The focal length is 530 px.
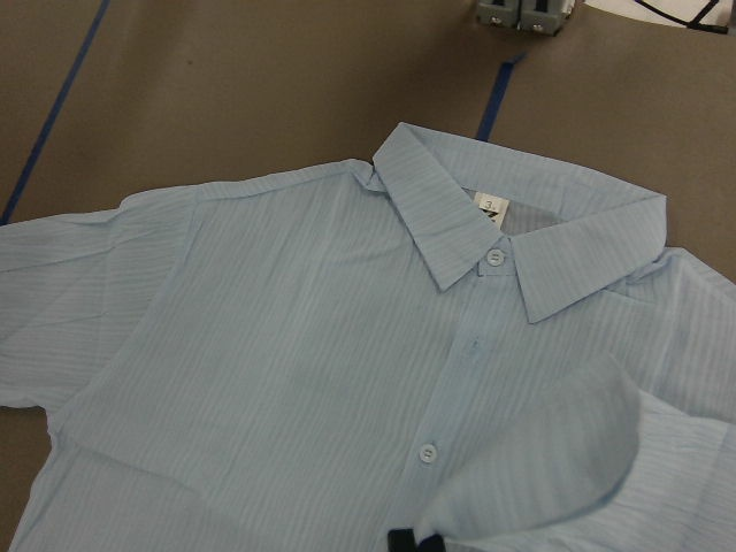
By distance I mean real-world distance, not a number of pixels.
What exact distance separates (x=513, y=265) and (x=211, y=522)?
0.29m

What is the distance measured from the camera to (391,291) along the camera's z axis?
0.40 m

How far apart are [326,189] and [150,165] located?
0.17m

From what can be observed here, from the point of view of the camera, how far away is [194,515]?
38.7 centimetres

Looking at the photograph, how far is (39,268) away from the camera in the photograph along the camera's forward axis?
473 mm

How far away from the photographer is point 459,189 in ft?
1.32

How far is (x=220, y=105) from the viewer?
473mm

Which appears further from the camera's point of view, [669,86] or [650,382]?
[669,86]

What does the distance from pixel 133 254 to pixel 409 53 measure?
289 mm

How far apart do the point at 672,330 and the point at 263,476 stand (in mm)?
301

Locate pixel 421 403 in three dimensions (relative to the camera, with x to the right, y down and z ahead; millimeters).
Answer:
(37, 91, 377)

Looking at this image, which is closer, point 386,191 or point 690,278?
point 690,278

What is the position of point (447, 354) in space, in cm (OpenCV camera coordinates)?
(5.6, 5.8, 38.1)

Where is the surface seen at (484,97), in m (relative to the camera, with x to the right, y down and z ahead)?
(0.091, -0.140, 0.421)

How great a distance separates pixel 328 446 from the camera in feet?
1.25

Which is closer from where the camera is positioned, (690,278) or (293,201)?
(690,278)

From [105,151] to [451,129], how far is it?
315 mm

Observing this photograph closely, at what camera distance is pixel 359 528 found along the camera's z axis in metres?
0.37

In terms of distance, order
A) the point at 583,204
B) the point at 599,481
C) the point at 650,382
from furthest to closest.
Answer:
the point at 583,204 → the point at 650,382 → the point at 599,481

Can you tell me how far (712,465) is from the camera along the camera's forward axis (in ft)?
1.05

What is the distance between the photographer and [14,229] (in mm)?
488

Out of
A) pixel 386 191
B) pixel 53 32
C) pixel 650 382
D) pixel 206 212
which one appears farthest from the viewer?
pixel 53 32

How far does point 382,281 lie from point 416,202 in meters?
0.07
